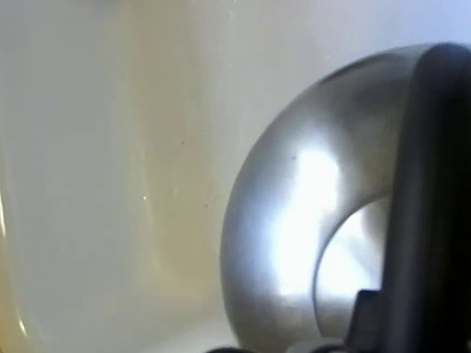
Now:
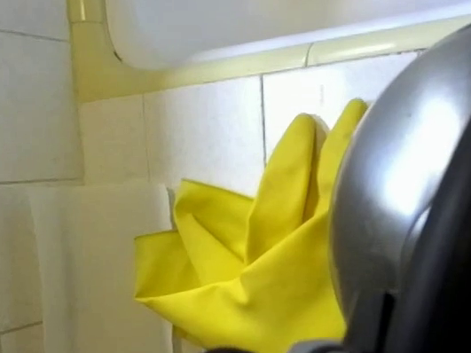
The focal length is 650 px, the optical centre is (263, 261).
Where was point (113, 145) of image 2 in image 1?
out of view
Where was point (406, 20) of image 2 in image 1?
out of view
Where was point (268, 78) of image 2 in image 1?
out of view
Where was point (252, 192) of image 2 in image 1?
out of view
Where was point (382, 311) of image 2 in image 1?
on the gripper
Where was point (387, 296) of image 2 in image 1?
on the gripper
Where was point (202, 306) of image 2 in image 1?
out of view
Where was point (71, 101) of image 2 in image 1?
out of view
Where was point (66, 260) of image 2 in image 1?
out of view
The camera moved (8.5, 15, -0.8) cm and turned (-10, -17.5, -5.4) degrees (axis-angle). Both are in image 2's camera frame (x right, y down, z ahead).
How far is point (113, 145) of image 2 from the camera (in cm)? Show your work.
In image 1: out of view, so can't triangulate
Depth by eye ≈ 51.9 cm
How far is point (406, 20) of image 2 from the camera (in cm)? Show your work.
In image 1: out of view, so can't triangulate
Depth by eye ≈ 39.7 cm
